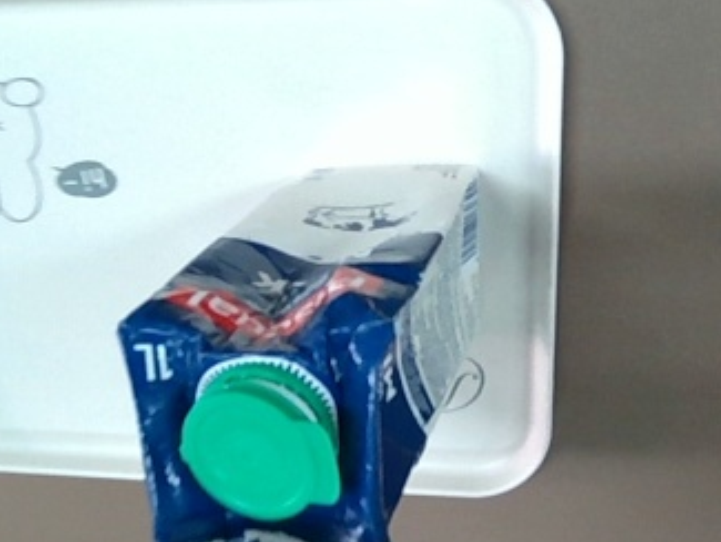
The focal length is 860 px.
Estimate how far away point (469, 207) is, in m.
0.306
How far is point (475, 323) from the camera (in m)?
0.349
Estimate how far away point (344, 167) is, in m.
0.349
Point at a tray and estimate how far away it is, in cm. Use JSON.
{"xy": [56, 141], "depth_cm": 36.3}
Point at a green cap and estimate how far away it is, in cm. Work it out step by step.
Pixel: (262, 429)
Opposite edges: (254, 356), (263, 518)
Size in the image = sqrt((263 - 254)**2 + (518 - 356)**2) = 162 px
Physical size ~ 3.3 cm
Distance = focal length * physical size / size in the image = 860 * 3.3 / 162 = 17.5 cm
